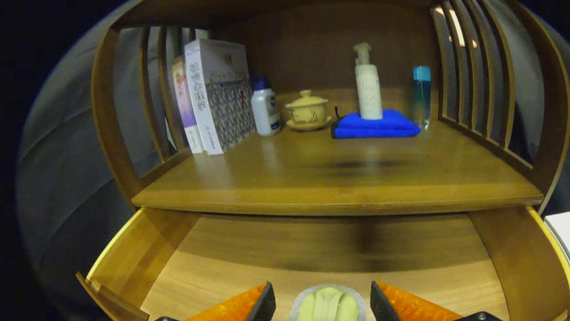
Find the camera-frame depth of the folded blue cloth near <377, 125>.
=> 31.8 cm
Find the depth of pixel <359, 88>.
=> 38.0 cm
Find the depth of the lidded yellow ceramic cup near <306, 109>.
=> 37.4 cm
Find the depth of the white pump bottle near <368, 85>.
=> 36.4 cm
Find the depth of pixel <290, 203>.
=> 17.8 cm
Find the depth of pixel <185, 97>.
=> 36.2 cm
